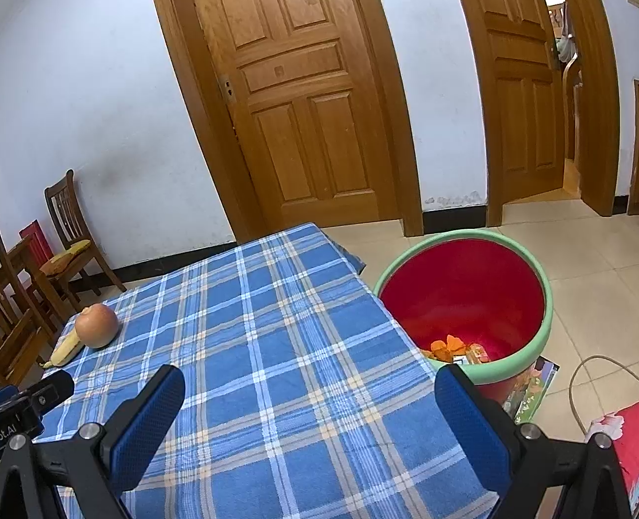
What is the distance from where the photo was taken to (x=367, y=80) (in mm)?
1300

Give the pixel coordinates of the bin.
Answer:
(466, 298)

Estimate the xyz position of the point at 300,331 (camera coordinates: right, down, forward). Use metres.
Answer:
(-0.020, 0.078, 0.327)

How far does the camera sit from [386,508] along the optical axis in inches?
5.96

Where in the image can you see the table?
(283,333)

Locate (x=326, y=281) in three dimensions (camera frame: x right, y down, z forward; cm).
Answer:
(1.0, 2.8, 39.8)

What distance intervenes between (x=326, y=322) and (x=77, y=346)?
0.417m

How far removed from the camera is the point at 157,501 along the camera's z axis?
0.170 m

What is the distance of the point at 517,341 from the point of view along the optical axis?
409 mm

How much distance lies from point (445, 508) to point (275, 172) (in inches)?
65.97

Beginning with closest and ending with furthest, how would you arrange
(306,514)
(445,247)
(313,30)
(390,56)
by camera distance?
(306,514) → (445,247) → (390,56) → (313,30)

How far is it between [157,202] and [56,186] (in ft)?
2.756

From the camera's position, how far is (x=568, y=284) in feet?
3.084

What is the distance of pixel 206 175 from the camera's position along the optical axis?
4.709 feet

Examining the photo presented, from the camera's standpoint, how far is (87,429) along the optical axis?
2.21 inches

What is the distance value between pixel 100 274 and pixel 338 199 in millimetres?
1778

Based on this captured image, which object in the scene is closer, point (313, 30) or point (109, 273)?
point (313, 30)

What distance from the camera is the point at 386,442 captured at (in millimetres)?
197

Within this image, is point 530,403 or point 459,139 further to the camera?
point 459,139
